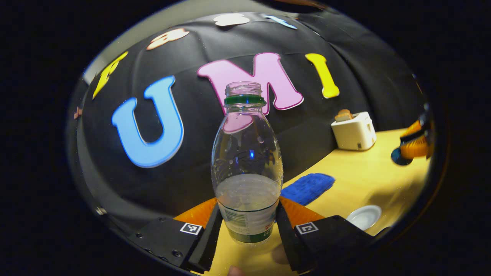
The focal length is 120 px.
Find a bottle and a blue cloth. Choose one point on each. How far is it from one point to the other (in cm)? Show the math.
Bottle: at (246, 154), depth ≈ 8.4 cm
Blue cloth: at (312, 184), depth ≈ 37.3 cm
Offset in the image plane ≈ 28.4 cm
Depth offset = 37.3 - 8.4 = 28.9 cm
Straight-line distance = sqrt(offset in the image plane^2 + depth offset^2) = sqrt(28.4^2 + 28.9^2) = 40.5 cm
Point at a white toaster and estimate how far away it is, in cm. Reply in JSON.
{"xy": [353, 130], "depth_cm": 39.8}
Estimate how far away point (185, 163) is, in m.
0.380
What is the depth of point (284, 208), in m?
0.101
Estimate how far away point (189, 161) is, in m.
0.382
